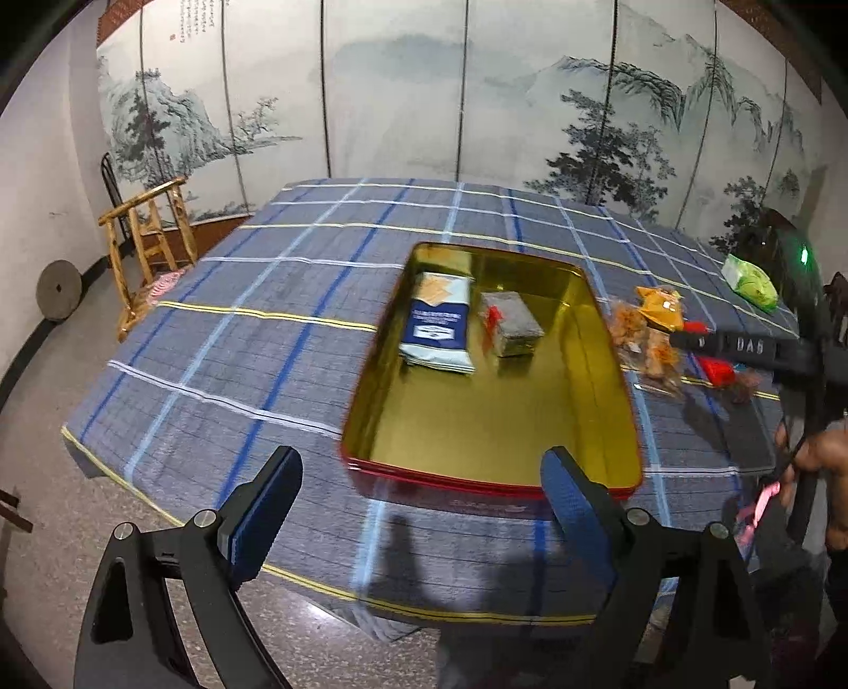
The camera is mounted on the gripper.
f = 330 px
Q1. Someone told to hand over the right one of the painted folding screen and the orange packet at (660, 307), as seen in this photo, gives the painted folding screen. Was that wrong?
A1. yes

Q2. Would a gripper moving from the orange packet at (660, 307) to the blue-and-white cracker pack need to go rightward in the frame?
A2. no

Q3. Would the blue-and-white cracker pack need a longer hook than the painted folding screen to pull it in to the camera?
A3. no

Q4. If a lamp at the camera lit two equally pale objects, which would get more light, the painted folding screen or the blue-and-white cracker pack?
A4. the blue-and-white cracker pack

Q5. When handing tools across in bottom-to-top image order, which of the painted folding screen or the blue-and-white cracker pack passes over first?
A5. the blue-and-white cracker pack

